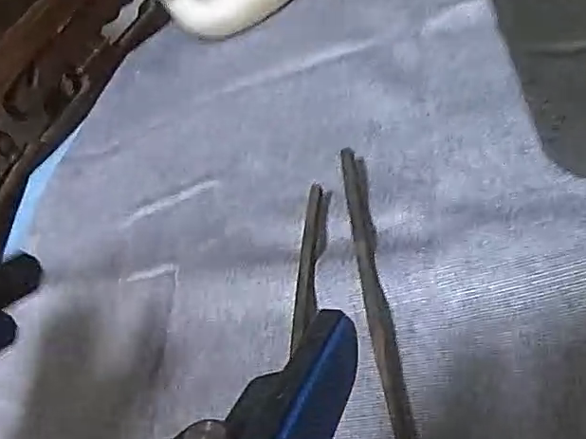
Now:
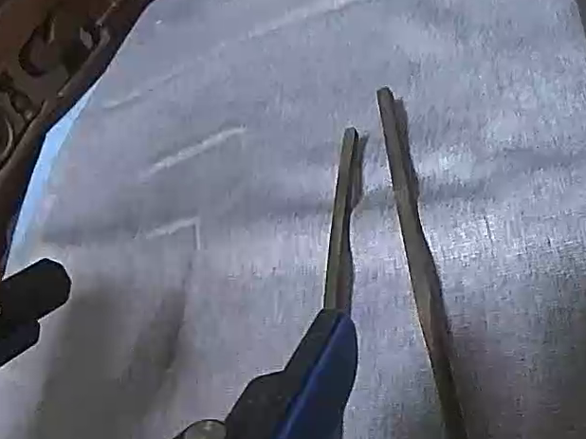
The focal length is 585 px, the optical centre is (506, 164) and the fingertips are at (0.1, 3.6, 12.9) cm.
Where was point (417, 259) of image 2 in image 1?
[374, 305]
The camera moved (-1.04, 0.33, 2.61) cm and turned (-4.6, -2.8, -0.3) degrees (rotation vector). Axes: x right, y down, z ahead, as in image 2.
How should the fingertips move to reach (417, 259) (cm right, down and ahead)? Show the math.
Match in image 1: (374, 305)
Lens distortion: too large to triangulate
Depth: about 21.1 cm
Right of the camera = (x - centre x) * depth / focal length = (417 - 506) * 21.1 / 585 = -3.2 cm
Down from the camera = (y - centre y) * depth / focal length = (259 - 164) * 21.1 / 585 = 3.4 cm
From the fingertips = (right, down, depth) - fingertips = (-3.2, 3.4, 21.1) - (0.1, 3.6, 12.9) = (-3.3, -0.2, 8.2) cm
Between the fingers? no
